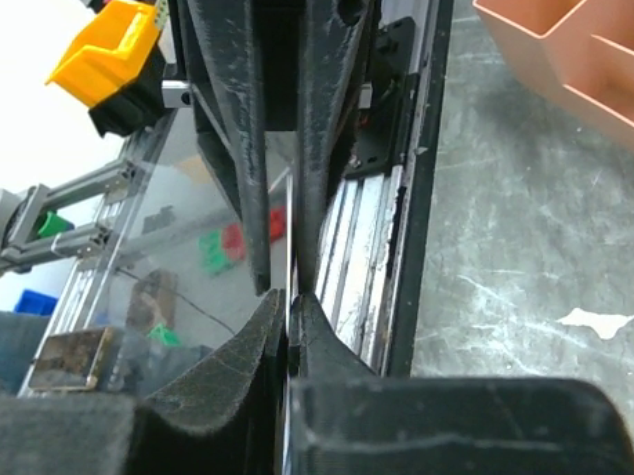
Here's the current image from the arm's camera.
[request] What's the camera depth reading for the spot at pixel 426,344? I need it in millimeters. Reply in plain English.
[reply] The spot at pixel 426,344 sits about 395 millimetres away.
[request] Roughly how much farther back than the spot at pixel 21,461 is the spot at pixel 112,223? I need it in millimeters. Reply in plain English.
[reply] Depth difference is 793 millimetres.
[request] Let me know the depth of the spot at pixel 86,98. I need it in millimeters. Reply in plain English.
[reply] That's 862 millimetres.
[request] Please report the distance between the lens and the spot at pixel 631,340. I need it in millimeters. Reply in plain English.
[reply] Approximately 313 millimetres.
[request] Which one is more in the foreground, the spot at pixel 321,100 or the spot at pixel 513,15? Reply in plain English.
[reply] The spot at pixel 321,100 sits closer.
